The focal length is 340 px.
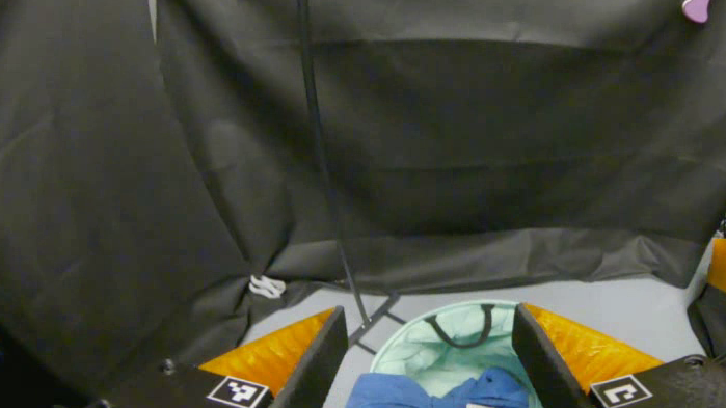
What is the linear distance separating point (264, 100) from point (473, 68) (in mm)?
495

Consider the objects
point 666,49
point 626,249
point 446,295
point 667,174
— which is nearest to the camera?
point 666,49

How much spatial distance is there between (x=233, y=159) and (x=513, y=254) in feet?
3.179

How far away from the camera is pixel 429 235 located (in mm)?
1033

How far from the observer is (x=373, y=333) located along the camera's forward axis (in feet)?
3.706

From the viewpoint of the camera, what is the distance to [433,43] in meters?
0.575

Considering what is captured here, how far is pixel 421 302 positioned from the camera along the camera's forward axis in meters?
1.218

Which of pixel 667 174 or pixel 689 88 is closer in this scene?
pixel 689 88

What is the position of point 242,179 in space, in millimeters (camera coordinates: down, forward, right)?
(-74, 934, -357)

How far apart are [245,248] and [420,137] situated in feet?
2.526

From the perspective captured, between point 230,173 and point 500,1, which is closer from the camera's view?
point 500,1

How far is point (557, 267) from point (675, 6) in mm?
1034

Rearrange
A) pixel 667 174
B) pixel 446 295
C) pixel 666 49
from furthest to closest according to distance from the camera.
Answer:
pixel 446 295 → pixel 667 174 → pixel 666 49

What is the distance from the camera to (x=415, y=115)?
710mm

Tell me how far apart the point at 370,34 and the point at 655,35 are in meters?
0.650

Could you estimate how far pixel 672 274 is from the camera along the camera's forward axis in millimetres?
796

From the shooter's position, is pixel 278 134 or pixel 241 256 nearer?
pixel 278 134

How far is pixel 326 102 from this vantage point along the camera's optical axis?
2.360ft

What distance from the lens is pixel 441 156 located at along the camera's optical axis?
784 mm

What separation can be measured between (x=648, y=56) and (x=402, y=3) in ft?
1.890

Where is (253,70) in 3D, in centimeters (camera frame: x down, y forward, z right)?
(-33.9, 69.1, -26.9)

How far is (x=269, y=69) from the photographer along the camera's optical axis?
68.4 cm

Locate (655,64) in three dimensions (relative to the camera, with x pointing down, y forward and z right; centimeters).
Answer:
(-35.6, 47.6, 65.9)
